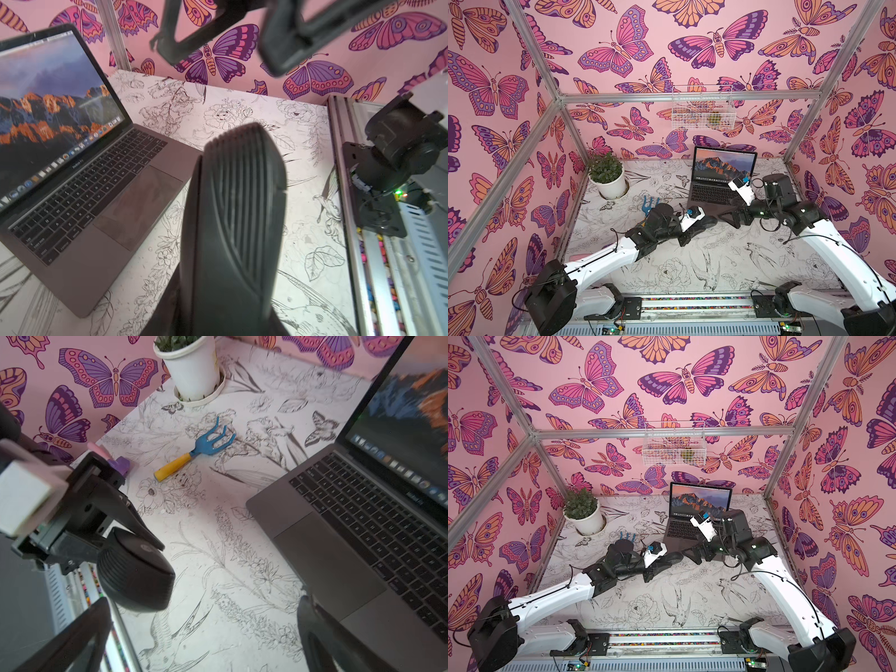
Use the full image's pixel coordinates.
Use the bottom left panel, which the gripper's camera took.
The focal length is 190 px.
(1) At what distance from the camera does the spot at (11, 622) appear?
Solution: approx. 38.7 cm
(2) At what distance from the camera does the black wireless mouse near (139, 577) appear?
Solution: approx. 11.5 cm
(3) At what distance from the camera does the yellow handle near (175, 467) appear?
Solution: approx. 45.8 cm
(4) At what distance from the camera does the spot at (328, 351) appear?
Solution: approx. 49.9 cm
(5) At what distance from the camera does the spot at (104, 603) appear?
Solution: approx. 8.5 cm
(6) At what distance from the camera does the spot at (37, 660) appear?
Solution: approx. 5.5 cm
